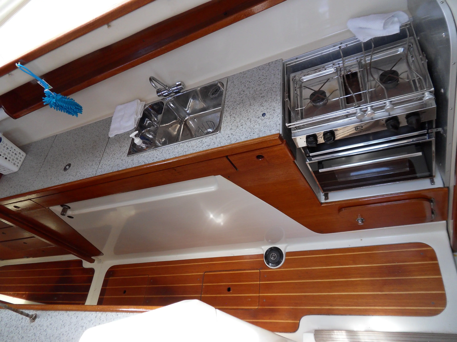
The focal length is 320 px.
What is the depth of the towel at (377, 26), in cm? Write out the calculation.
Edges: (350, 30), (408, 17)
Physical span ≈ 23.6 cm
Apparent span = √((408 - 350)² + (30 - 17)²) = 59 px
Depth = focal length × physical span / apparent span = 320 × 23.6 / 59 = 128.0 cm
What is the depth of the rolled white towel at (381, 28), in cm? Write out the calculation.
Edges: (349, 29), (408, 17)
Physical span ≈ 23.8 cm
Apparent span = √((408 - 349)² + (29 - 17)²) = 60 px
Depth = focal length × physical span / apparent span = 320 × 23.8 / 60 = 126.9 cm
